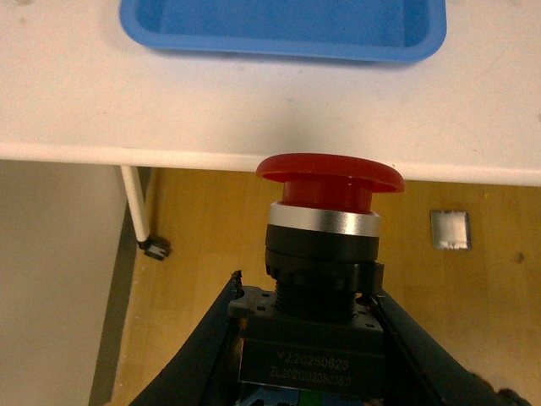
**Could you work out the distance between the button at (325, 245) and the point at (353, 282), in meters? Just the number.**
0.011

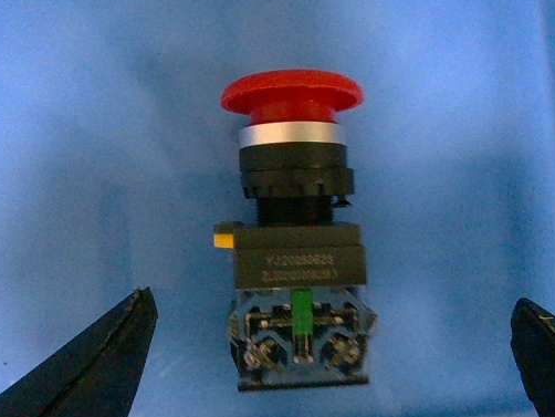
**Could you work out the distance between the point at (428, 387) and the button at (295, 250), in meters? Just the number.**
0.071

